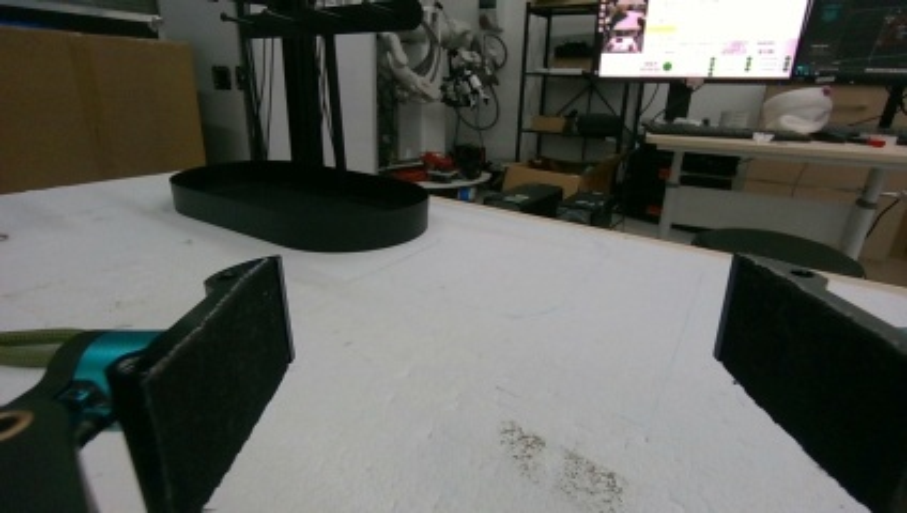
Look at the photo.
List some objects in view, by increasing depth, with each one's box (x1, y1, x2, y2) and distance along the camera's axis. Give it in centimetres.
- white desk: [0, 177, 864, 513], 23.4 cm
- black oval tray: [171, 160, 428, 252], 49.4 cm
- black round stool: [691, 229, 866, 278], 101.4 cm
- cardboard box: [0, 28, 205, 192], 122.3 cm
- computer monitor: [794, 0, 907, 86], 134.3 cm
- white helmet: [762, 88, 832, 135], 138.9 cm
- white desk: [646, 135, 907, 259], 141.4 cm
- computer monitor: [595, 0, 809, 81], 153.0 cm
- cardboard box: [503, 154, 622, 197], 241.8 cm
- cardboard box: [531, 115, 567, 133], 293.6 cm
- cardboard box: [550, 58, 593, 71], 293.8 cm

